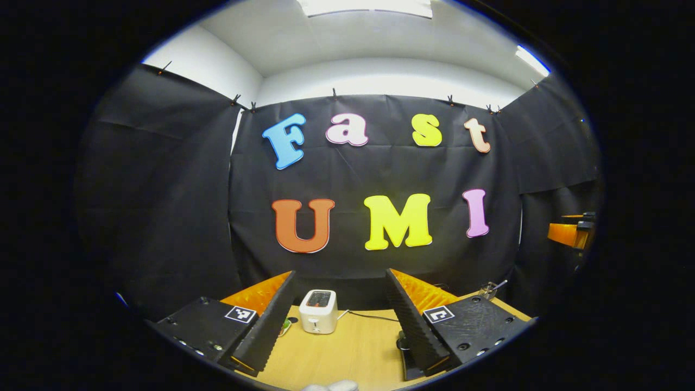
**Question:** Give the 3D distance separating the surface at (x=257, y=276) and the surface at (x=485, y=179).
**Answer:** 59.2 inches.

**Question:** Which is the more distant of the surface at (x=337, y=109) and the surface at (x=257, y=276)?
**Answer:** The surface at (x=337, y=109).

**Question:** nearer the camera? the surface at (x=442, y=301) or the surface at (x=462, y=138)
**Answer:** The surface at (x=442, y=301).

**Question:** What's the distance to the surface at (x=434, y=302) from the camera position?
**Answer:** 3.1 inches.

**Question:** I'd like the distance from the camera to the surface at (x=485, y=179).
**Answer:** 32.3 inches.

**Question:** Give the depth of the surface at (x=461, y=86) relative to the camera.
**Answer:** 38.6 inches.

